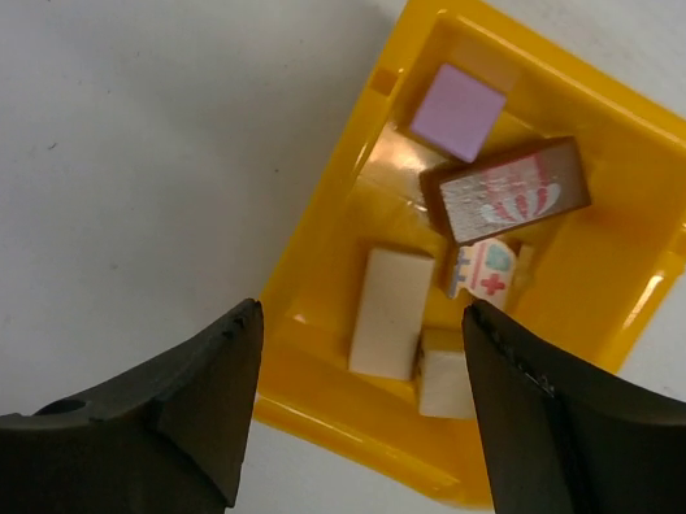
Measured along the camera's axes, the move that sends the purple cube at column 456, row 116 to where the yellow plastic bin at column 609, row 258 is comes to 5.6 centimetres right, 5.6 centimetres down and 1.1 centimetres back.
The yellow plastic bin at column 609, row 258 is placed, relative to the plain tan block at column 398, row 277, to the right in this shot.
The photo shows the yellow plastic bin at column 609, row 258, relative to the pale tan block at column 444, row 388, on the right.
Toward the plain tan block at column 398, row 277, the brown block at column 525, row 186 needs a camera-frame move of 5.0 centimetres left, 3.8 centimetres down and 2.1 centimetres forward.
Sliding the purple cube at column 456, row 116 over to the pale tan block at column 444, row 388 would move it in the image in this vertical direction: down.
